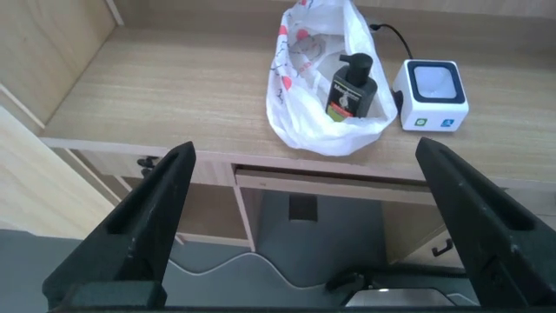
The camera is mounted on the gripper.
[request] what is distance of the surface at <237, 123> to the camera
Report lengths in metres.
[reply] 0.492 m
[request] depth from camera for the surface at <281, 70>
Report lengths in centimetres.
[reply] 45.2 cm
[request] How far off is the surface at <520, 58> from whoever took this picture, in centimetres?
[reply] 61.4 cm
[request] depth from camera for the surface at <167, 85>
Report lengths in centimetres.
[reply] 53.7 cm
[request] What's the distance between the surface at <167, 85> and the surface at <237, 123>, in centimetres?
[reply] 16.5 cm
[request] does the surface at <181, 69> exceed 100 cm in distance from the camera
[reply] nope
